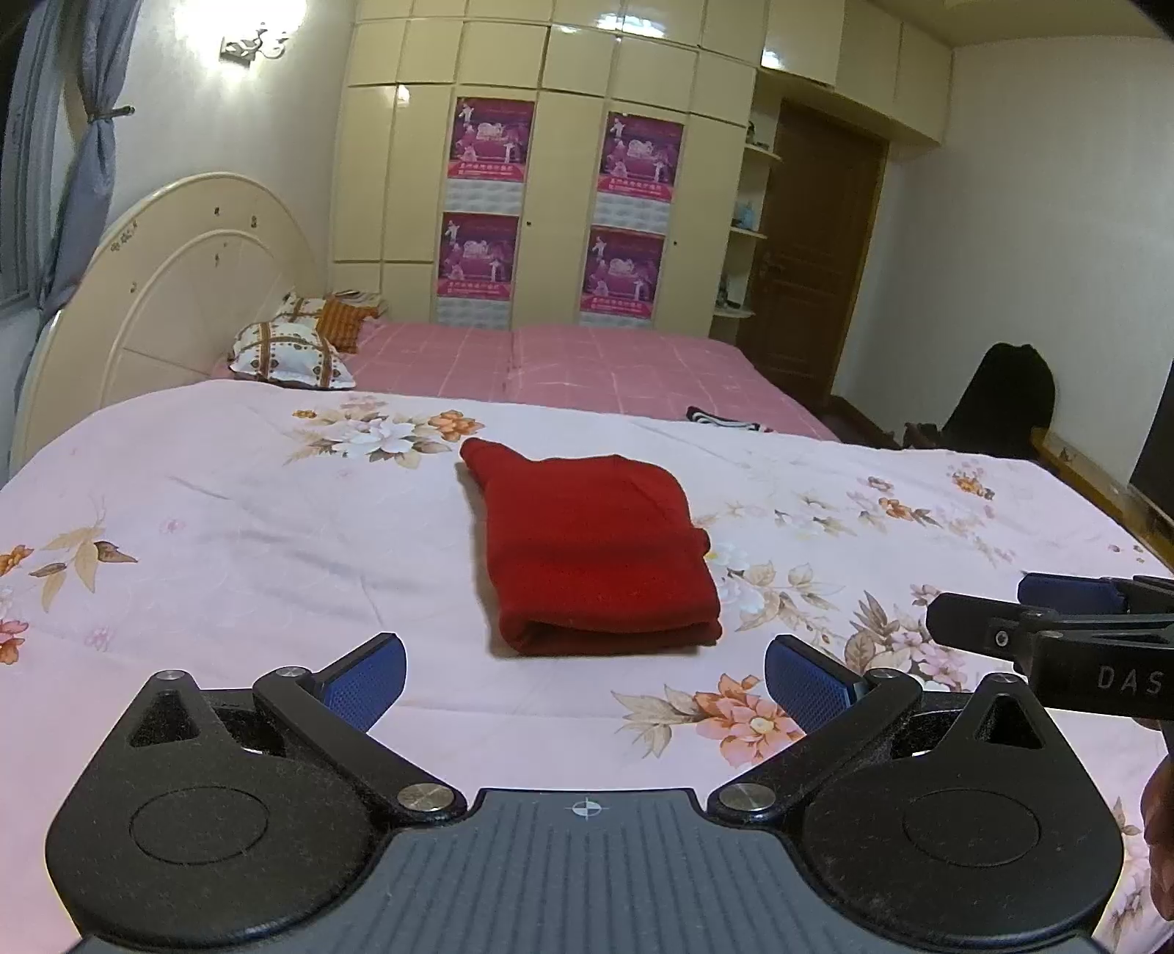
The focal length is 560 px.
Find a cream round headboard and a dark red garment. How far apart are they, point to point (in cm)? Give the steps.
Cream round headboard: at (169, 293), depth: about 112.3 cm
Dark red garment: at (594, 553), depth: about 43.8 cm
Gap in the image plane: about 134.8 cm
Depth gap = 112.3 - 43.8 = 68.5 cm
Distance = sqrt(gap in the image plane^2 + depth gap^2) = sqrt(134.8^2 + 68.5^2) = 151.2 cm
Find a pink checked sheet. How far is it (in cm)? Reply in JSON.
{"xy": [587, 366], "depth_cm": 172.5}
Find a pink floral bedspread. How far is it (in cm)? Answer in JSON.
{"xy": [219, 529], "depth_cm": 43.7}
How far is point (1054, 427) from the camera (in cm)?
192.2
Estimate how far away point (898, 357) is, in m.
3.121
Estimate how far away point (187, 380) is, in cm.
130.1
